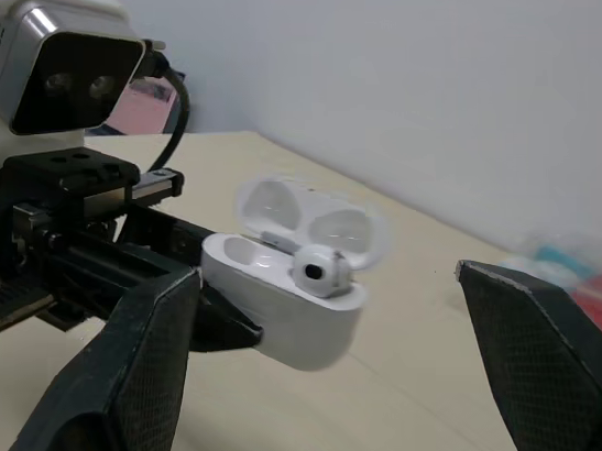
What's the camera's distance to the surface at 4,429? 21.9 centimetres
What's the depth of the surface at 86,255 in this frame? 13.7 centimetres
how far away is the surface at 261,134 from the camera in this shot 85.6 centimetres
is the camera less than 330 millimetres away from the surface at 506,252 No
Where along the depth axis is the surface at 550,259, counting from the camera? 55.5 centimetres
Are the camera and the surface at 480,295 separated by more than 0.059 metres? Yes
